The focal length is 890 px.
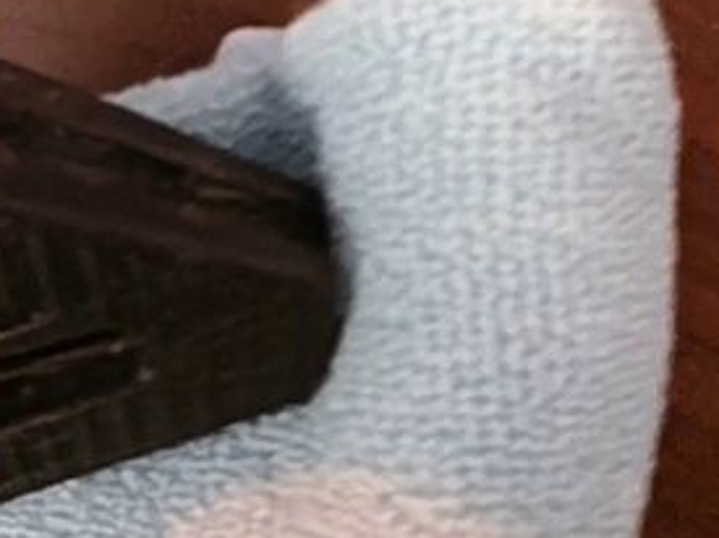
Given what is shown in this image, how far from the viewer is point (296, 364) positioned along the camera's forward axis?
0.238 feet

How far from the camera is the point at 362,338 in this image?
2.77 inches

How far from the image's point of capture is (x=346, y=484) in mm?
71

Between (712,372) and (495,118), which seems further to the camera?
(712,372)

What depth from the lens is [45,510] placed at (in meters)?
0.083

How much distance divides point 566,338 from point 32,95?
0.045m

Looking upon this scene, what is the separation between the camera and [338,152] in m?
0.069

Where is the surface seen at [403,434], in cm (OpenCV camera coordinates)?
(0.4, 1.3, 6.9)

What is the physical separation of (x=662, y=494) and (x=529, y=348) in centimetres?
3.4

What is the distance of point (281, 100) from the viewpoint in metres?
0.073

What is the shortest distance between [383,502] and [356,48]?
0.036m

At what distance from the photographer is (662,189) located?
67 mm

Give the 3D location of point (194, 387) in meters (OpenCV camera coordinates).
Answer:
(-0.013, 0.010, 0.071)

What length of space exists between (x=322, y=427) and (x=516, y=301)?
2.0 cm

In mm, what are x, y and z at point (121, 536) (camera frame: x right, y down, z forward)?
(-23, 26, 80)

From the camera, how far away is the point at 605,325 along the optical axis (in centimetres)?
6.5

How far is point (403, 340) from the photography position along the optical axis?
6.8 centimetres

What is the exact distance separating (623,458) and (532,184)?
23mm

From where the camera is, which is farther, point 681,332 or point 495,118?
point 681,332

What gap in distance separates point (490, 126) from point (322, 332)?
0.070 ft
